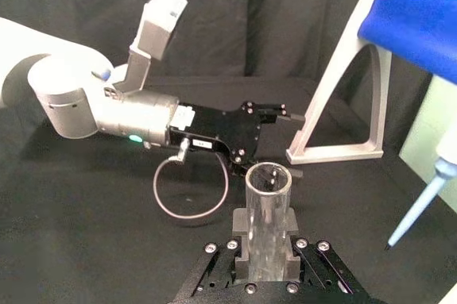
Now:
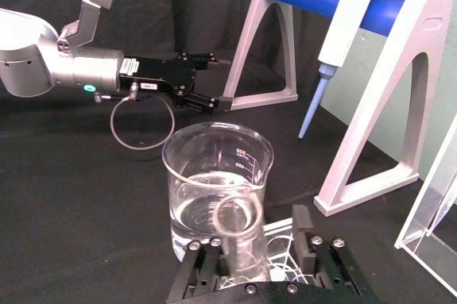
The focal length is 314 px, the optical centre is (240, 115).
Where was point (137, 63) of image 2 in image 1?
[193, 113]
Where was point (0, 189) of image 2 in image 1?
[30, 241]
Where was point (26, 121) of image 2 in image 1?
[78, 151]
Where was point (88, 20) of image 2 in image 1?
[137, 69]
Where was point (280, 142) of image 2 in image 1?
[356, 222]
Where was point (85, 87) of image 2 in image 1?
[131, 137]
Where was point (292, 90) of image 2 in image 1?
[376, 146]
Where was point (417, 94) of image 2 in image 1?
out of view
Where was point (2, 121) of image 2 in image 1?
[56, 148]
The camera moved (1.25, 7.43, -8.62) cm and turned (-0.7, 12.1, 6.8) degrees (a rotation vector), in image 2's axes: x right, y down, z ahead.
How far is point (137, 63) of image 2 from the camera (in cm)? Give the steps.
Match in image 1: (193, 113)
Lens distortion: small
With the camera's turn undone = (193, 113) rotated by (0.7, -12.1, -6.8) degrees = (122, 119)
Parallax in y = 119 - 63 = 56 px
Pixels from centre = 119 - 115 = 4 px
Depth = (focal length * move down - pixels from centre * move ahead) / parallax = (314 * 7.43 - 4 * (-8.62)) / 56 = (2333.02 - (-34.48)) / 56 = 2367.5 / 56 = 42.3 cm
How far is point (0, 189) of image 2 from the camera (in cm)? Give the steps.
Match in image 1: (30, 241)
Lens distortion: small
With the camera's turn undone = (30, 241) rotated by (0.7, -12.1, -6.8) degrees = (-61, 292)
Parallax in y = 292 - 189 = 103 px
Pixels from centre = 292 - 115 = 177 px
Depth = (focal length * move down - pixels from centre * move ahead) / parallax = (314 * 7.43 - 177 * (-8.62)) / 103 = (2333.02 - (-1525.74)) / 103 = 3858.76 / 103 = 37.5 cm
